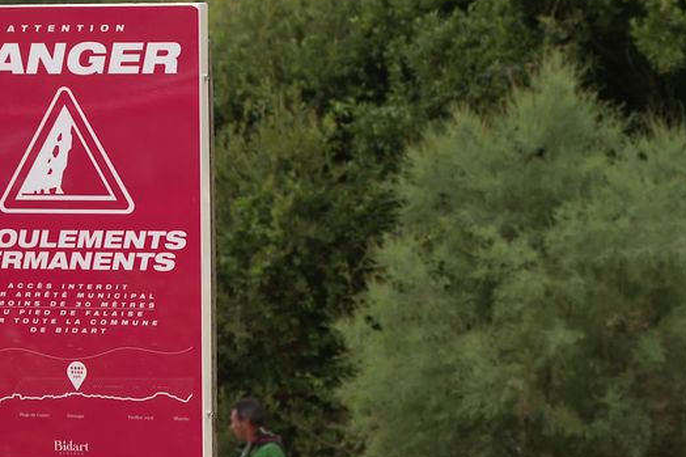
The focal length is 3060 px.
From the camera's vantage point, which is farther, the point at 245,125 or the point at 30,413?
the point at 245,125

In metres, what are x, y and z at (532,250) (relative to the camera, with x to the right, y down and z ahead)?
(1.46, 0.17, 23.63)

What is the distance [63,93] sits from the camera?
912 centimetres

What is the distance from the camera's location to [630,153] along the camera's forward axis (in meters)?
24.6

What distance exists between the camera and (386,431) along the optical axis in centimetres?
2459

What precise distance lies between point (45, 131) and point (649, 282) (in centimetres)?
1458

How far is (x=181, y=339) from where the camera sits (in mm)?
9004

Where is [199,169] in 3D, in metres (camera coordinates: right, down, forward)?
(-0.42, -0.17, 8.94)

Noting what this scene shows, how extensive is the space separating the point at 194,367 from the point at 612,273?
14.6 metres

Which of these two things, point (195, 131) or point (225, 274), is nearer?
point (195, 131)

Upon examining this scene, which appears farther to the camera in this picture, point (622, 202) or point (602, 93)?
point (602, 93)

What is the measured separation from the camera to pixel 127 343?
9091 millimetres

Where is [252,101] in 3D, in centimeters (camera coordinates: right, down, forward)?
(-97, -136, 3277)

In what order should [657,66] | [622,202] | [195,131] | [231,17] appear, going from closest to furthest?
1. [195,131]
2. [622,202]
3. [657,66]
4. [231,17]

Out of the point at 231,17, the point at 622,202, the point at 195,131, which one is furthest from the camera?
the point at 231,17

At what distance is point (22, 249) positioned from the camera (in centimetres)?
910

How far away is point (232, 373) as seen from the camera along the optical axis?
105ft

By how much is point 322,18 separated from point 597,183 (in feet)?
32.2

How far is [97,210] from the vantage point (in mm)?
9019

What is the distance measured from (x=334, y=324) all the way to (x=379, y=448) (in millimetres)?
3548

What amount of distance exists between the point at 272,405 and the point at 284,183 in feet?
7.46

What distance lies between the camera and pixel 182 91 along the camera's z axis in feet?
29.4

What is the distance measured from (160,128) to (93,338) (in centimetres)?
66
